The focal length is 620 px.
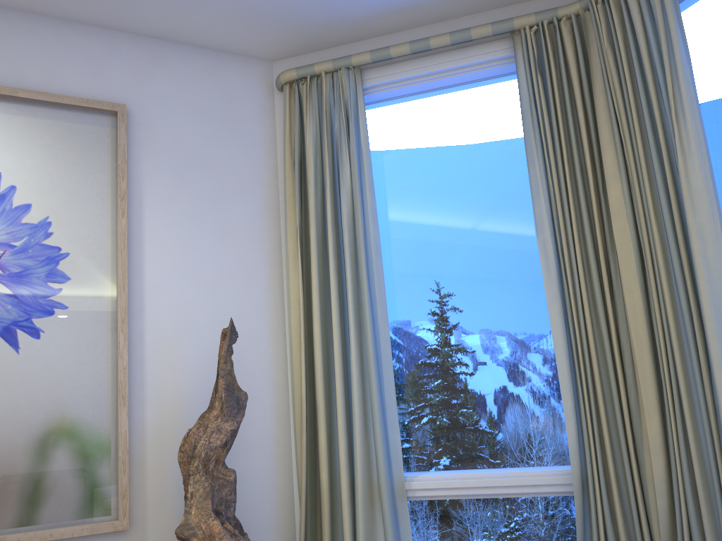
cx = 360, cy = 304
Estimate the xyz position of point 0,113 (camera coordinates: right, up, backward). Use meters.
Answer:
(-1.19, 0.63, -2.06)

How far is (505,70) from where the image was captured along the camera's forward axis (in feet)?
7.69

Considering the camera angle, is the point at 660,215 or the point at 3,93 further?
the point at 3,93

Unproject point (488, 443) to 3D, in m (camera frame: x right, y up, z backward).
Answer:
(0.45, -0.49, -2.19)

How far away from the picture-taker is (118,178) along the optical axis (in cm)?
218

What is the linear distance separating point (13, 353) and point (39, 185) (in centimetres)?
56

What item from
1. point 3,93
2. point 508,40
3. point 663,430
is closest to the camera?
point 663,430

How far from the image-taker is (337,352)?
222 centimetres

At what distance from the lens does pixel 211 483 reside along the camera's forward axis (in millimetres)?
1942

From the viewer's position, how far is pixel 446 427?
7.35ft

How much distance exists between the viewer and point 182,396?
7.12ft

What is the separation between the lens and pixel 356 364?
7.23 feet

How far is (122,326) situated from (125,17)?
111cm

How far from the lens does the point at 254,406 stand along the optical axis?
7.48 ft

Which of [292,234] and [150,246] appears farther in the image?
[292,234]

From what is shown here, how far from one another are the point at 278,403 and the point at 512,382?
854 mm

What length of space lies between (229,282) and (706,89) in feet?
5.57

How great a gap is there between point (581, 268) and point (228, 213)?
50.7 inches

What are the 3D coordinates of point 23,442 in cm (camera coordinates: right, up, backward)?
(-104, -43, -192)

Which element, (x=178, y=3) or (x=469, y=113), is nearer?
(x=178, y=3)

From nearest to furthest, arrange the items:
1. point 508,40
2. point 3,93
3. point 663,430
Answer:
point 663,430 → point 3,93 → point 508,40

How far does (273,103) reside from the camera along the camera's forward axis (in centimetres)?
255

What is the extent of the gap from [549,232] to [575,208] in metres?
0.12
